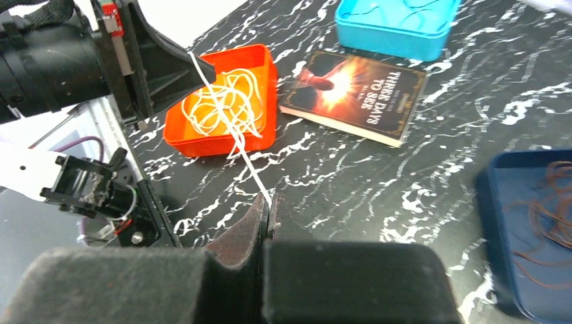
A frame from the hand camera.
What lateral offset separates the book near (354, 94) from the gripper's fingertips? Right 12.5 centimetres
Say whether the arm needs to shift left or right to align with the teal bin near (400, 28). Right
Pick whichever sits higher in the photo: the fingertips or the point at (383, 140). The point at (383, 140)
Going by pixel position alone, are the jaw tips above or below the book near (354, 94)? Below
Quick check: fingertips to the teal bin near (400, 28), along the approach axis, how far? 37.6 centimetres
